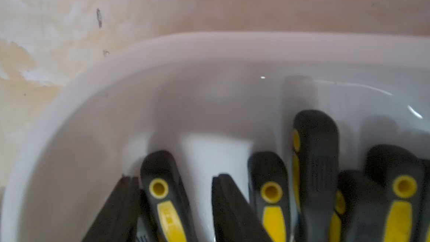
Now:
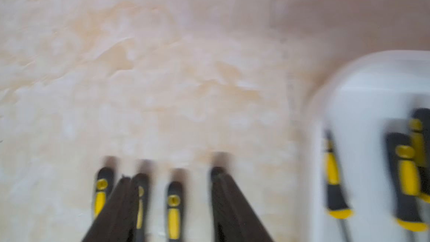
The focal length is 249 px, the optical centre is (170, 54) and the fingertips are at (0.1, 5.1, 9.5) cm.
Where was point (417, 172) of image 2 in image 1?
[288, 225]
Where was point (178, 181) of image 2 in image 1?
out of view
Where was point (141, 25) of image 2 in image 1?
out of view
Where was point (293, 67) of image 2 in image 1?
[113, 40]
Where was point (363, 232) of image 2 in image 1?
out of view
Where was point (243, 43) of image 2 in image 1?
[30, 1]
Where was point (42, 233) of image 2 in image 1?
out of view
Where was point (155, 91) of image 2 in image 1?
out of view
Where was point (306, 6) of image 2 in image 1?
out of view
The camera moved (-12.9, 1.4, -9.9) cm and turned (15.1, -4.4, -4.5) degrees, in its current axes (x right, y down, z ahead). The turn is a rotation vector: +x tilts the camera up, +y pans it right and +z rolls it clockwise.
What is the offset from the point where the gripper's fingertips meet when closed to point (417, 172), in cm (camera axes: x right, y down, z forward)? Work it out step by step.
In image 1: (288, 225)
Lens distortion: small
With the camera's turn undone = (288, 225) rotated by (-15.1, 4.4, 4.5) degrees = (329, 373)
Disparity in y = 373 - 172 = 201 px
Pixels from centre = 373 - 54 = 319 px
Depth = (focal length * move down - pixels from centre * move ahead) / disparity = (249 * 1.4 - 319 * (-9.9)) / 201 = (348.6 - (-3158.1)) / 201 = 3506.7 / 201 = 17.4 cm
Right of the camera ≈ 17.3 cm
Down from the camera ≈ 7.8 cm
From the fingertips = (right, down, depth) - fingertips = (17.3, 7.8, 17.4) - (0.1, 5.1, 9.5) = (17.2, 2.7, 7.9) cm
Between the fingers? no
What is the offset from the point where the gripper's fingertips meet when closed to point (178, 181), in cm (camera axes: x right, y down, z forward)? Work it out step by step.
In image 1: out of view, so can't triangulate
Estimated depth ≈ 22.1 cm
Right of the camera ≈ 0.6 cm
Down from the camera ≈ 10.5 cm
From the fingertips = (right, down, depth) - fingertips = (0.6, 10.5, 22.1) - (0.1, 5.1, 9.5) = (0.5, 5.4, 12.6) cm
Between the fingers? no
